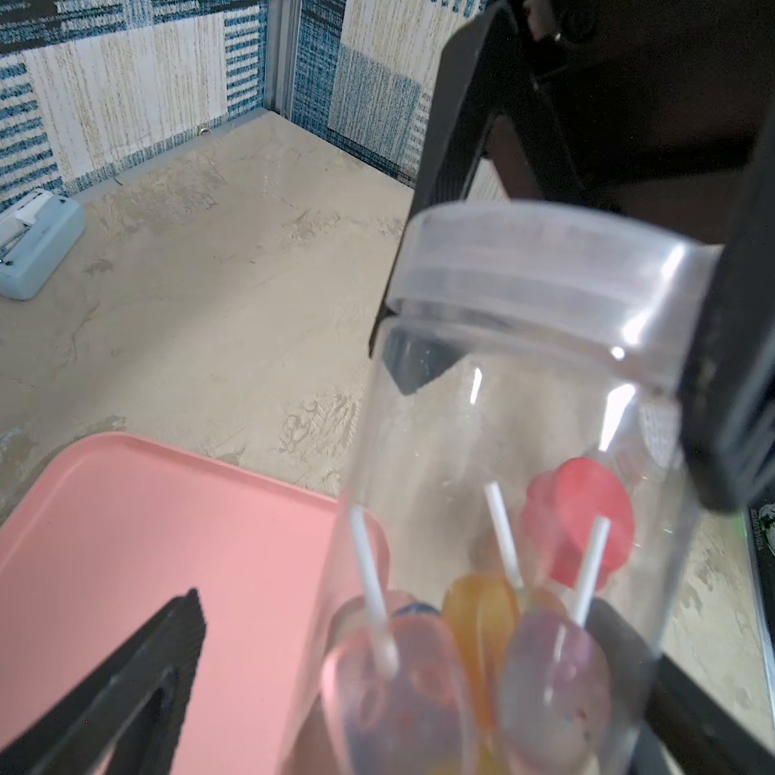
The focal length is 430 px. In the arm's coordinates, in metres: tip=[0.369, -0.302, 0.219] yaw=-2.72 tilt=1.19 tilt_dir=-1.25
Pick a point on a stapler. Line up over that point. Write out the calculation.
Stapler: at (15, 251)
Spot straight below the gripper: (309, 713)
Gap right in the picture ≈ -0.259 m
Gap up in the picture ≈ 0.263 m
Picture right, in the arm's axes = (cos(yaw), sin(yaw)) = (cos(-2.72), sin(-2.72)) = (-0.912, -0.409)
Picture up, in the arm's axes = (-sin(yaw), cos(yaw)) = (0.409, -0.912)
Move = gap right · picture right + gap up · picture up = -0.259 · (-0.912, -0.409) + 0.263 · (0.409, -0.912) = (0.344, -0.134) m
Goal = tip + move = (0.369, -0.302) + (0.344, -0.134) = (0.713, -0.436) m
Length of the move = √(0.344² + (-0.134)²) = 0.369 m
Lined up to begin with (within 0.02 m)? 0.369 ≥ 0.02, so no
